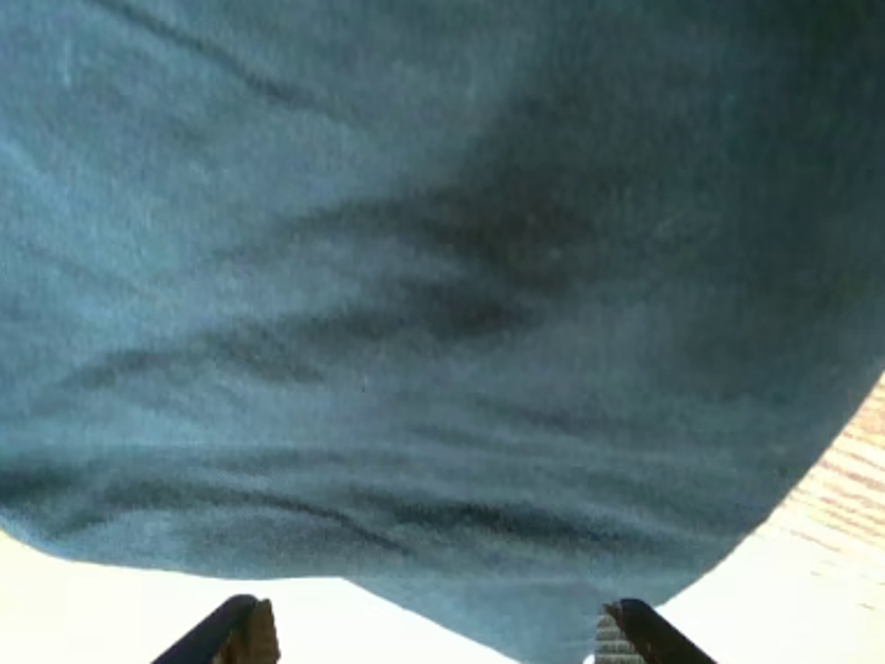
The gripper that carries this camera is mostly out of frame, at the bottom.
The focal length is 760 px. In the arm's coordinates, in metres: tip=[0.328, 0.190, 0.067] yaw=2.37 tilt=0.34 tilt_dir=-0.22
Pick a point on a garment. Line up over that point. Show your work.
Garment: at (389, 268)
Going straight down, the gripper lands at: (535, 345)
Offset right in the image ≈ -0.032 m
Offset up in the image ≈ 0.011 m
Image right, in the arm's axes = (cos(yaw), sin(yaw)) = (cos(2.37), sin(2.37)) = (-0.717, 0.697)
Image up, in the arm's axes = (-sin(yaw), cos(yaw)) = (-0.697, -0.717)
Move = offset right × image right + offset up × image up = -0.032 × (-0.717, 0.697) + 0.011 × (-0.697, -0.717) = (0.015, -0.030) m
Target = tip + move = (0.328, 0.190) + (0.015, -0.030) = (0.343, 0.160) m
Distance to move = √(0.015² + (-0.030)²) = 0.034 m
Already lined up (within 0.02 m)? 0.034 ≥ 0.02, so no
